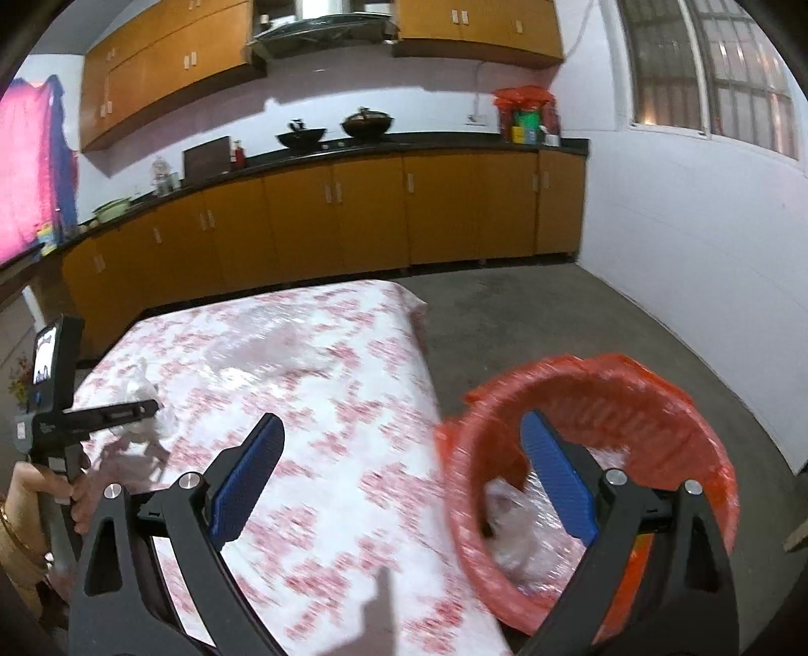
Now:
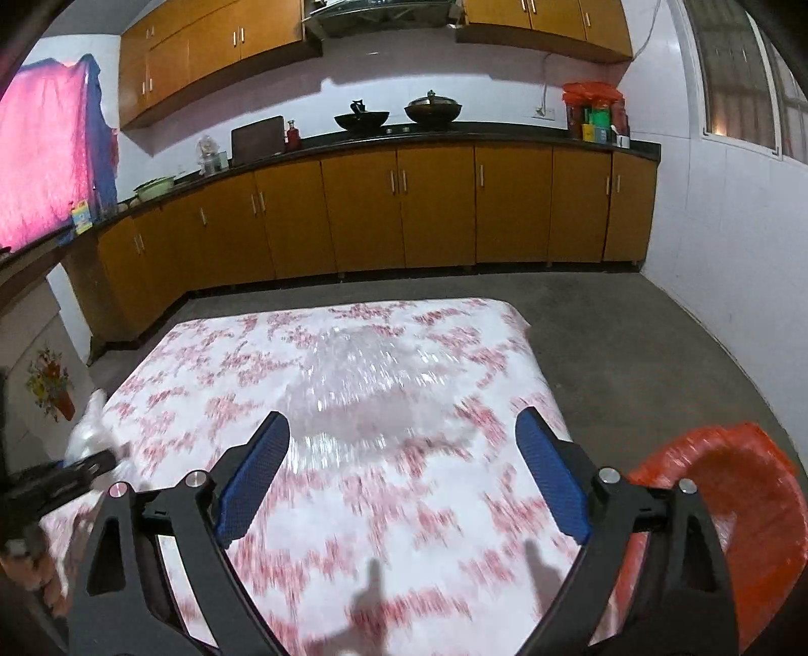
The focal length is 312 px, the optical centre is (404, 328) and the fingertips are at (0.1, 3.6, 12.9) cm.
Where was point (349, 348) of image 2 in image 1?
[256, 316]
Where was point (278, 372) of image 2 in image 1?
[212, 342]
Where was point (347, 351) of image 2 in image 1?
[255, 319]
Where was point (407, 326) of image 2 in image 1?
[306, 303]
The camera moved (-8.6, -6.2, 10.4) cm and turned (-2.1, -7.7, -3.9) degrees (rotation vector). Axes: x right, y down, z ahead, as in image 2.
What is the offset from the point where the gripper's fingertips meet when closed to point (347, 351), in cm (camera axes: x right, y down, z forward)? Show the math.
Match in image 1: (255, 319)
Lens distortion: small
Without the rotation = (255, 319) rotated by (2.1, 7.7, 3.9) degrees = (305, 300)
Disparity in y = 300 - 351 = -51 px
Pixels from centre = 300 - 328 = -28 px
Depth = (focal length × move down - pixels from centre × move ahead) / disparity = (312 × (-6.2) - (-28) × 10.4) / (-51) = (-1934.4 - (-291.2)) / (-51) = -1643.2 / (-51) = 32.2 cm
Right of the camera = (x - centre x) × depth / focal length = (347 - 404) × 32.2 / 312 = -5.9 cm
Down from the camera = (y - centre y) × depth / focal length = (351 - 328) × 32.2 / 312 = 2.4 cm
From the fingertips = (right, down, depth) - fingertips = (-5.9, 2.4, 32.2) - (0.1, 3.6, 12.9) = (-6.0, -1.2, 19.3) cm
Between the fingers? no
